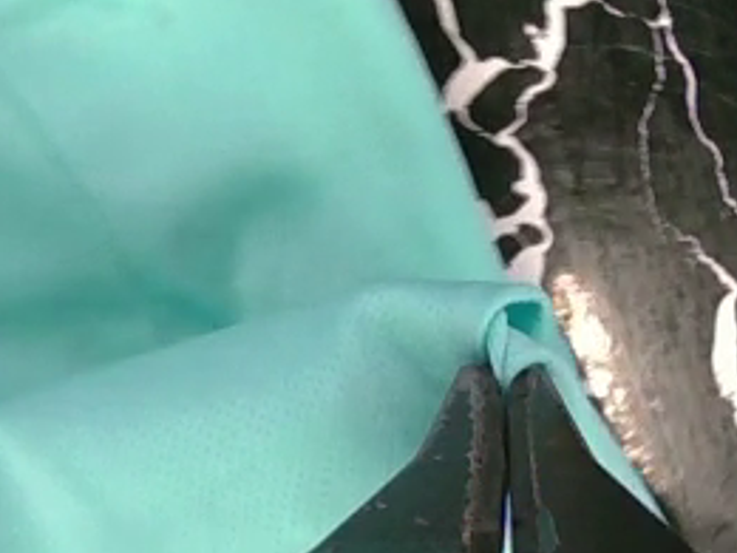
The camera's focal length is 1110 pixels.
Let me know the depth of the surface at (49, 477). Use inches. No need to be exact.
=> 7 in
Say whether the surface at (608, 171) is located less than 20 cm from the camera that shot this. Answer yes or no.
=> no
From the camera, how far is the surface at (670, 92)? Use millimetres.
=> 237 mm
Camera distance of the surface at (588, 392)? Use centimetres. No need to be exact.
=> 25 cm
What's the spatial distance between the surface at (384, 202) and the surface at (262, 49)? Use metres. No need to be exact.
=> 0.04 m
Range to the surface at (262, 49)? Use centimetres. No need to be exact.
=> 23 cm
